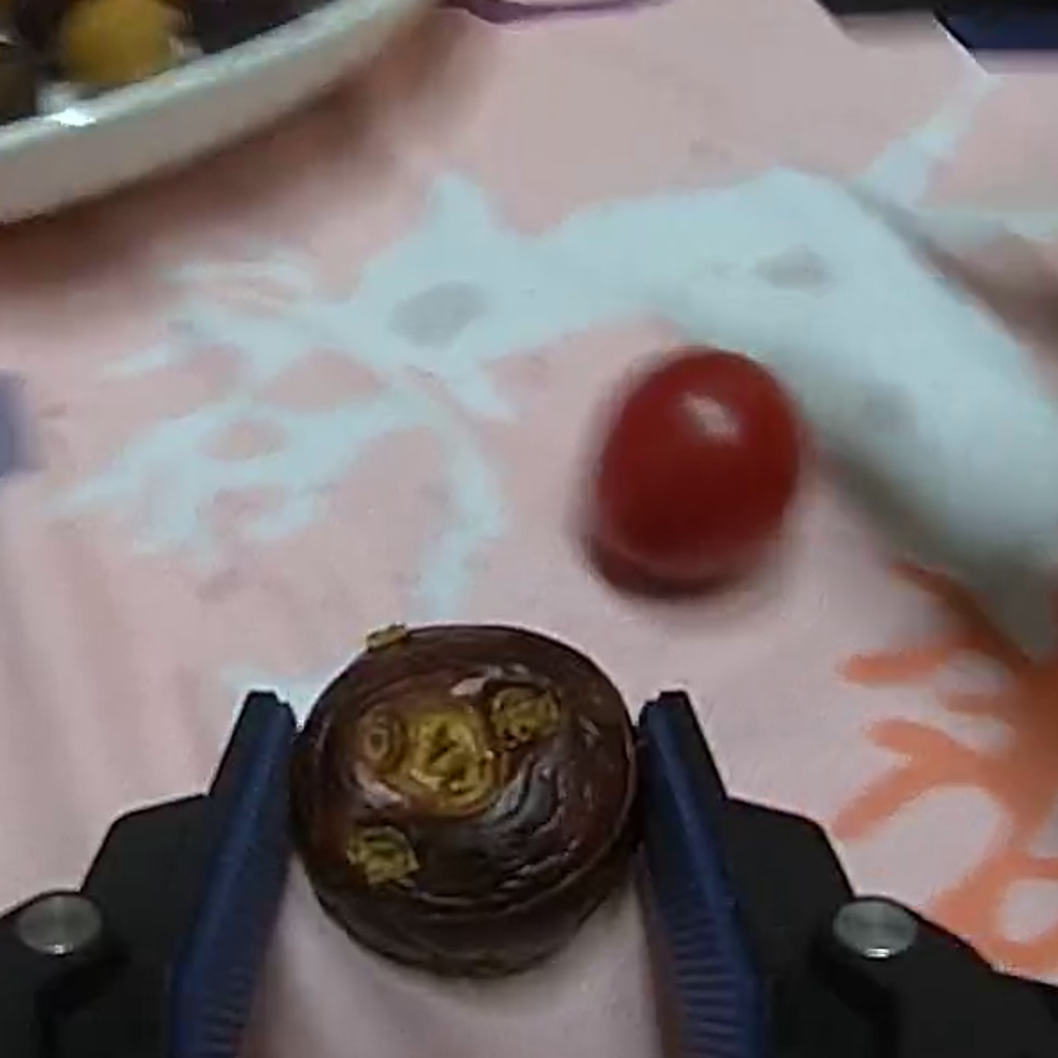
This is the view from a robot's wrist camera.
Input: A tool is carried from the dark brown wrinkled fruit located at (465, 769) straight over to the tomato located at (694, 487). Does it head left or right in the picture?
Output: Right
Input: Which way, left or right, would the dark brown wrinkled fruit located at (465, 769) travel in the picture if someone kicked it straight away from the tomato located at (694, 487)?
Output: Left
